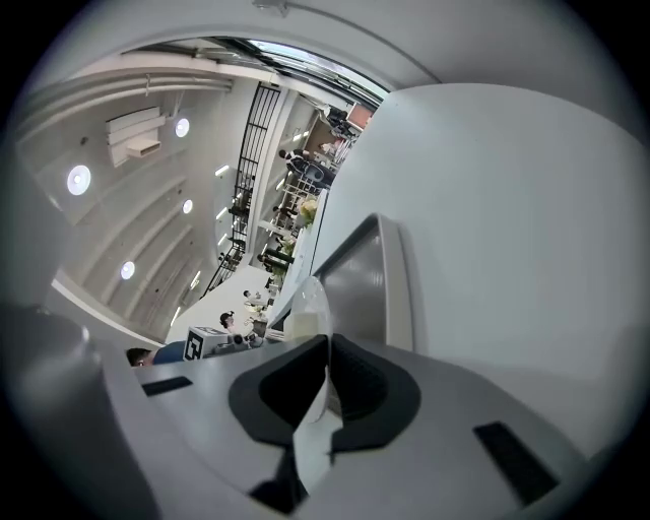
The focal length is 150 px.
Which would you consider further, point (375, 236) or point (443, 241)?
point (375, 236)

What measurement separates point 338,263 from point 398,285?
17.9 cm

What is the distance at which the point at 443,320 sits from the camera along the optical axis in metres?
0.102

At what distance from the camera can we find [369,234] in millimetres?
235

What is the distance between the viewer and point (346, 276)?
0.860 ft

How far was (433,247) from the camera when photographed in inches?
5.38

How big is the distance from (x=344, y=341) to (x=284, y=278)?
1041 millimetres

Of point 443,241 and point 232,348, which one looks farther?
point 232,348

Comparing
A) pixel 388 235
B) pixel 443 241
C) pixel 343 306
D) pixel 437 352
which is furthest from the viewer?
pixel 343 306

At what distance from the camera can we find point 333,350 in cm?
9.5

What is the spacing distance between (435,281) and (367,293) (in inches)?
3.50

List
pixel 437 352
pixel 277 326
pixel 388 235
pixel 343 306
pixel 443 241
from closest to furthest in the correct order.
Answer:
pixel 437 352 < pixel 443 241 < pixel 388 235 < pixel 343 306 < pixel 277 326

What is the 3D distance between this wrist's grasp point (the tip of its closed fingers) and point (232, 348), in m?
0.242

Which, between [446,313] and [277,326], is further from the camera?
[277,326]

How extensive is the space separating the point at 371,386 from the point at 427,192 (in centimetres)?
20.8

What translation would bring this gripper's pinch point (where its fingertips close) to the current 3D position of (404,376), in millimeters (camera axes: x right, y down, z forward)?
(41, -2, -53)

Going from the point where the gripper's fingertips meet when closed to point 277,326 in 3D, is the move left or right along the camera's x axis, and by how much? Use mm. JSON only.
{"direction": "left", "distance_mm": 322}

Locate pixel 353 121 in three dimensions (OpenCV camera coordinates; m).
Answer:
(0.511, -2.637, 2.338)

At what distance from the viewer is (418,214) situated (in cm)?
16.9

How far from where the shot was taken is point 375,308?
0.551 feet

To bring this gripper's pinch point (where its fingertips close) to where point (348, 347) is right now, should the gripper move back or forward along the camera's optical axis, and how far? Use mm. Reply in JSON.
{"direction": "back", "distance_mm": 22}

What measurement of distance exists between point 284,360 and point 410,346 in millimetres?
106

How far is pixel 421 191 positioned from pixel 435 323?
0.161m

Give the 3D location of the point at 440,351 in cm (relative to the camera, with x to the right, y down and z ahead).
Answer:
(8.8, 7.2, 9.3)

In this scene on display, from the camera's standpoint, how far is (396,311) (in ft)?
0.419

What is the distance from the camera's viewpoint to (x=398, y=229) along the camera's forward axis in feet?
0.649

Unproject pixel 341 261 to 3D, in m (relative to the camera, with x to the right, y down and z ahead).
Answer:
(0.029, 0.005, 0.302)
